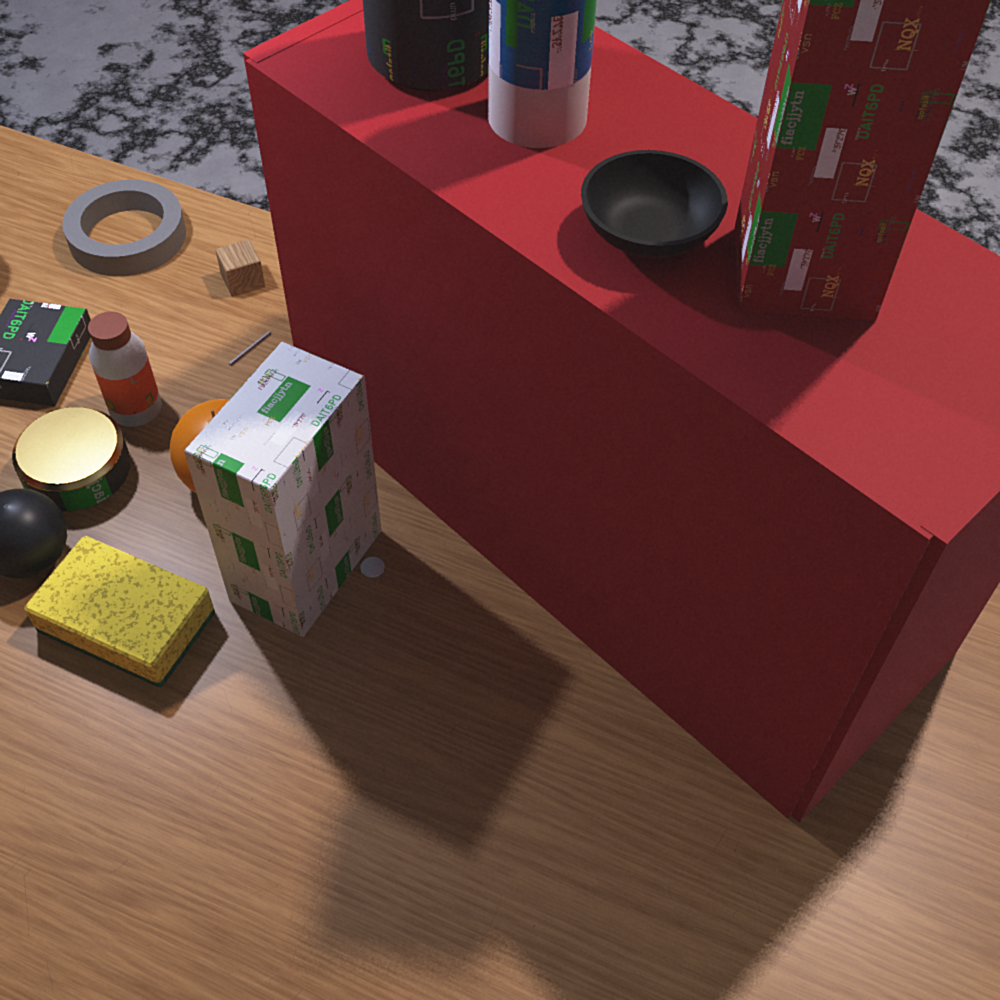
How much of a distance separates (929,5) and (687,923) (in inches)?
21.58

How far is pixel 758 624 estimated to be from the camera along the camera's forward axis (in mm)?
712

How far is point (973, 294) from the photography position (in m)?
0.661

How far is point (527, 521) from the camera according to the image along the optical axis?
33.73 inches

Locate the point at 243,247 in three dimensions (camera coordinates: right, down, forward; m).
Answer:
(-0.230, -0.227, 1.106)

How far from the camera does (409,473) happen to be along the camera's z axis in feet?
3.154

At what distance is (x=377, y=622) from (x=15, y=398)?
381mm

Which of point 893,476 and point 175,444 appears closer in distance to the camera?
point 893,476

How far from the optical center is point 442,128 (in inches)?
29.18

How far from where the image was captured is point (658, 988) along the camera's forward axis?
75.6cm

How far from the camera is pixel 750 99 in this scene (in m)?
2.371

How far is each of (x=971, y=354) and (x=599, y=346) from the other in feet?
0.631

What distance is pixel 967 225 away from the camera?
2.158m

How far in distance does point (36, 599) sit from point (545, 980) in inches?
17.34

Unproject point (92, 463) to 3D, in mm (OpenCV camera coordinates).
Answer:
(-315, -28, 951)

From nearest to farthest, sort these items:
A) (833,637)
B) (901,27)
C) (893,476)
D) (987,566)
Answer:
(901,27) → (893,476) → (833,637) → (987,566)

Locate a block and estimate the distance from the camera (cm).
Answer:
[240,267], 109.2 cm

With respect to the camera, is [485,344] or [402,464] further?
[402,464]
